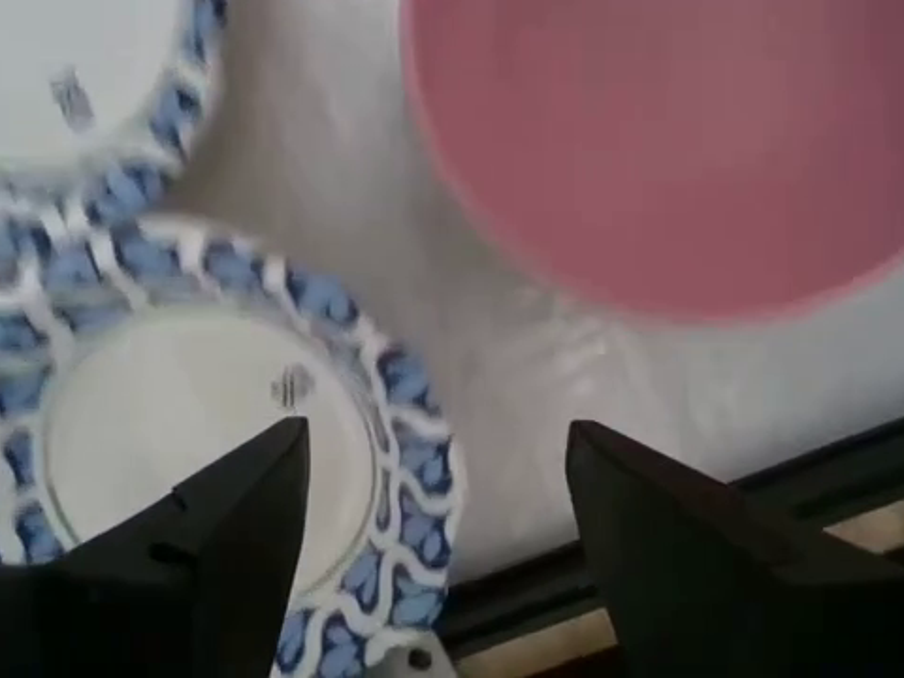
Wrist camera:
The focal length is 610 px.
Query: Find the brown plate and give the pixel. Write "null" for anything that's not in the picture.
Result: null
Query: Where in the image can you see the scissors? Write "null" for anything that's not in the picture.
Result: null
